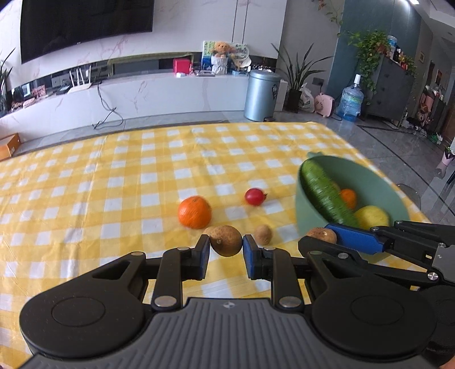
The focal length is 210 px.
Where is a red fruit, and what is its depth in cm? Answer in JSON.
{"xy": [255, 196], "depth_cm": 32.7}
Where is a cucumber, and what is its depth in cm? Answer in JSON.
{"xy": [321, 192], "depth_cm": 25.7}
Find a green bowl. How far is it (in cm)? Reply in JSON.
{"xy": [372, 190], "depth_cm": 31.6}
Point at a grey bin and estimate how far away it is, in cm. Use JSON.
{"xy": [263, 83], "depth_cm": 144.1}
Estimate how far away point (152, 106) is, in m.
1.503
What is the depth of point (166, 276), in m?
0.073
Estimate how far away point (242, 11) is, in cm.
137.8
